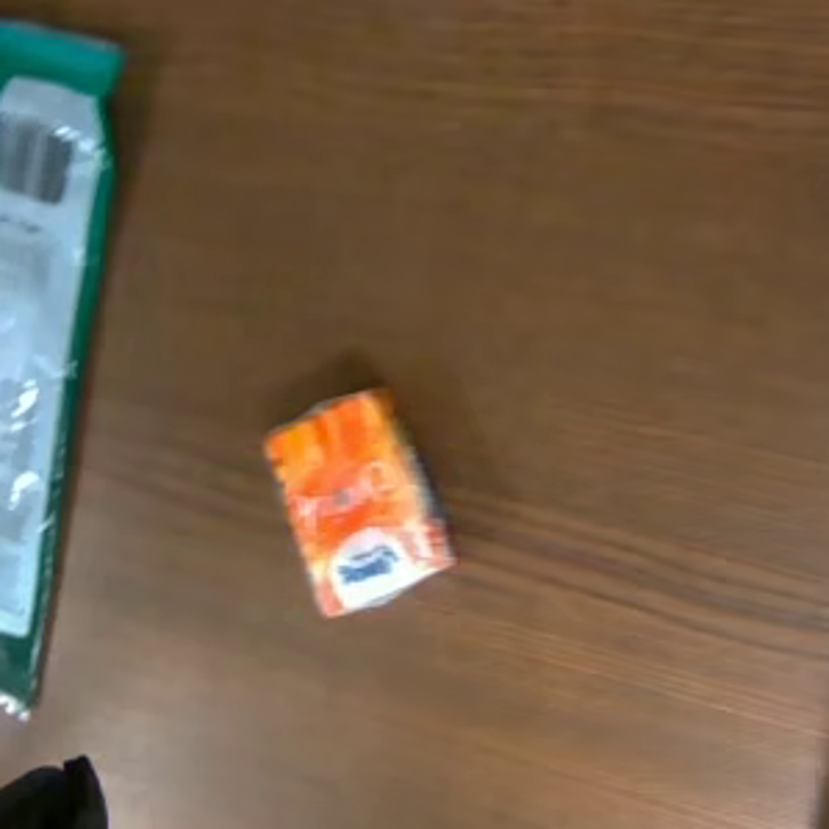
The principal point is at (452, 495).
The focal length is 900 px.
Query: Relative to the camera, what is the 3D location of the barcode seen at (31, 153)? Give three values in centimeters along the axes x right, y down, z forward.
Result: (-17.5, -14.2, 37.1)
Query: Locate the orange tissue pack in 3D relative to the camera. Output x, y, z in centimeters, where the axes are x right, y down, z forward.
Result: (-3.1, 1.5, 33.9)
